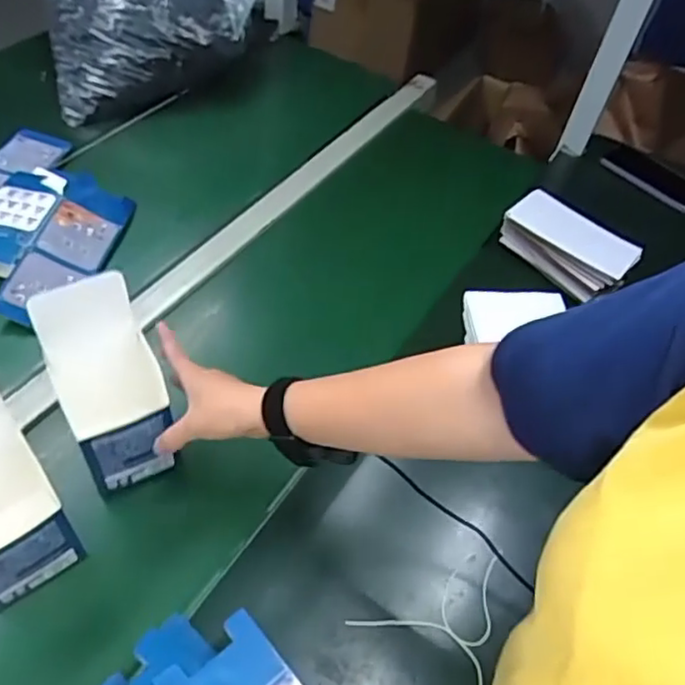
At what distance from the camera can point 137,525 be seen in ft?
1.981

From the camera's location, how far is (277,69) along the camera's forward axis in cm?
107.3

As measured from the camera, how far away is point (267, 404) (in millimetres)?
528

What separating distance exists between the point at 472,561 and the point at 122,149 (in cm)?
77.3

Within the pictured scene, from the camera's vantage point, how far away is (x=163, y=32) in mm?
912

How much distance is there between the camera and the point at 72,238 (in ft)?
2.533

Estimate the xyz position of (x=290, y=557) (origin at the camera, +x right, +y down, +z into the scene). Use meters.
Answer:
(-0.049, 0.201, 0.614)

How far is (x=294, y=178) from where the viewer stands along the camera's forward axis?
3.091 ft

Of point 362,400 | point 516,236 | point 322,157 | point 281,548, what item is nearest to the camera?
point 362,400

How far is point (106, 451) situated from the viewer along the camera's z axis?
22.24 inches

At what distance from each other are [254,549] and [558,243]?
0.499 meters

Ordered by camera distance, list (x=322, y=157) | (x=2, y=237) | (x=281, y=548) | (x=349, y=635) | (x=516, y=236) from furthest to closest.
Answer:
1. (x=322, y=157)
2. (x=516, y=236)
3. (x=2, y=237)
4. (x=281, y=548)
5. (x=349, y=635)

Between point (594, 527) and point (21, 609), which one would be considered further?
point (21, 609)

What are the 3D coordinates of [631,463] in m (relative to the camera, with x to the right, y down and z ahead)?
(0.115, 0.048, 0.261)

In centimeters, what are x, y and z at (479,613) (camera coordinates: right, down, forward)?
(12.0, 23.8, 57.4)

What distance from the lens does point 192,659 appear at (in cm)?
48.4

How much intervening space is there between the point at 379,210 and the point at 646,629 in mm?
806

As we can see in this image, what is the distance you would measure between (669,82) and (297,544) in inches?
45.26

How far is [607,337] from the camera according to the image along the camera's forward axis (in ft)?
1.086

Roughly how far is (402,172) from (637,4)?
15.04 inches

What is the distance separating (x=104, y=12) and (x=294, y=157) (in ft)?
1.356

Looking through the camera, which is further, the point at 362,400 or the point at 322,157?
the point at 322,157

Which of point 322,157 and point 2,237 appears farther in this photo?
point 322,157
